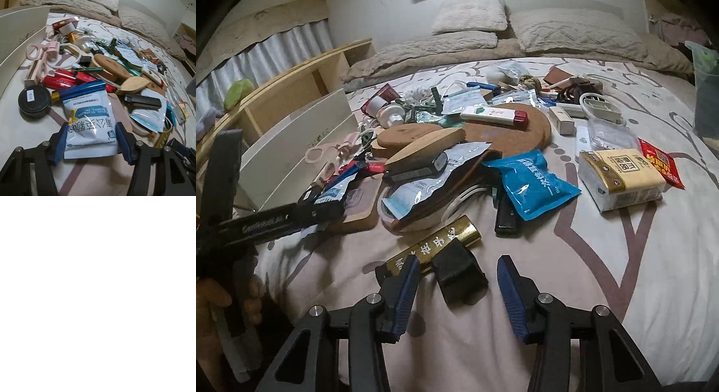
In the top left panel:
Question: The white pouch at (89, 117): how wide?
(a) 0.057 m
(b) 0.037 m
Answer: (a)

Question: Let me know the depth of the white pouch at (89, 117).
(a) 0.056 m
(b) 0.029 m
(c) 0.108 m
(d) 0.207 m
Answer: (c)

